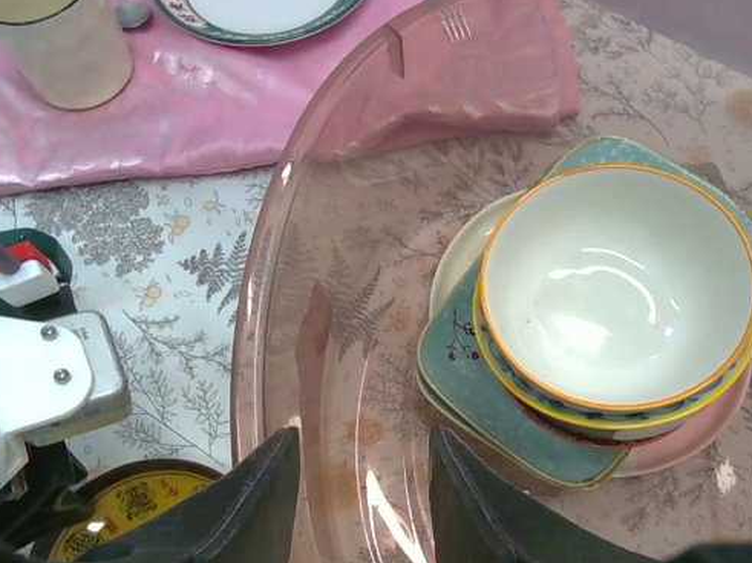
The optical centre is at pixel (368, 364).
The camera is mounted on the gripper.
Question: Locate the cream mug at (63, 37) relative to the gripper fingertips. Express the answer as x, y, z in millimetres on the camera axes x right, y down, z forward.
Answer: (-214, -251, 272)

